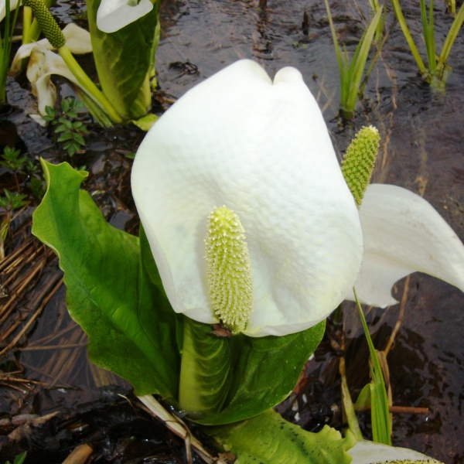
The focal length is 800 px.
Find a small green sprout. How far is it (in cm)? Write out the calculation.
Pixel: (68, 125)
Endpoints: (63, 100), (75, 153)
Apparent span = sqrt((75 - 63)^2 + (153 - 100)^2) = 54 px
Physical span ≈ 3.9 cm
Distance from the camera = focal length * physical span / apparent span = 800 * 3.9 / 54 = 57.8 cm
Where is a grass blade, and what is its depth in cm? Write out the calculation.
Pixel: (377, 391)
Endpoints: (353, 289), (386, 444)
Apparent span = sqrt((386 - 353)^2 + (444 - 289)^2) = 158 px
Physical span ≈ 8.1 cm
Distance from the camera = focal length * physical span / apparent span = 800 * 8.1 / 158 = 41.0 cm
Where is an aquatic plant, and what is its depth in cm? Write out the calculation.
Pixel: (281, 243)
Endpoints: (141, 400), (321, 116)
Apparent span = sqrt((321 - 141)^2 + (400 - 116)^2) = 336 px
Physical span ≈ 14.6 cm
Distance from the camera = focal length * physical span / apparent span = 800 * 14.6 / 336 = 34.8 cm
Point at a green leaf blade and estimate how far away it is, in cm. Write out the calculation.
Pixel: (107, 286)
Endpoints: (44, 163), (167, 397)
Apparent span = sqrt((167 - 44)^2 + (397 - 163)^2) = 264 px
Physical span ≈ 12.4 cm
Distance from the camera = focal length * physical span / apparent span = 800 * 12.4 / 264 = 37.6 cm
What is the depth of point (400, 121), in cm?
60.6
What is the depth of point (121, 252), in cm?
38.9
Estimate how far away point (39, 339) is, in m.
0.46
